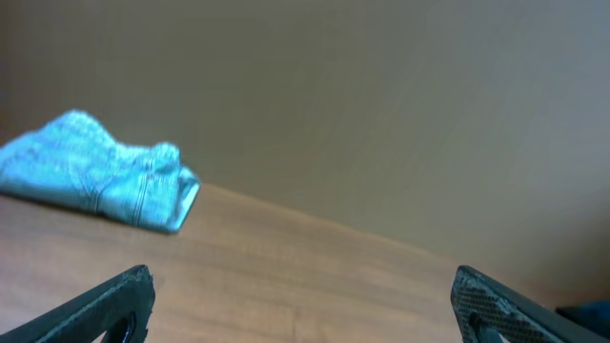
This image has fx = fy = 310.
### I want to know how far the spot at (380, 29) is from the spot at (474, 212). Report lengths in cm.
43.9 centimetres

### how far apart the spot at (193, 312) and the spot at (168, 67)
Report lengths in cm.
41.7 centimetres

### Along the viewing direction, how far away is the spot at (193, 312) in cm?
33.6 centimetres

